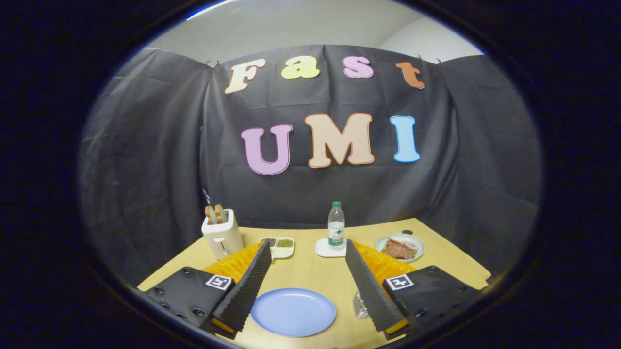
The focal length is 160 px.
Question: How far back from the lens is the spot at pixel [418, 263]?
Answer: About 391 millimeters.

Question: For my depth test, please say which of the spot at pixel [321, 248] and the spot at pixel [256, 178] is the farther object.
Answer: The spot at pixel [256, 178].

Question: How far off is the spot at pixel [211, 88] from whoever took this picture?
Answer: About 715 millimeters.

Question: Which sits in front relative to the camera, the spot at pixel [330, 215] or the spot at pixel [206, 134]?
Answer: The spot at pixel [330, 215].

Question: Give me the depth of the spot at pixel [371, 118].
Answer: About 715 millimeters.

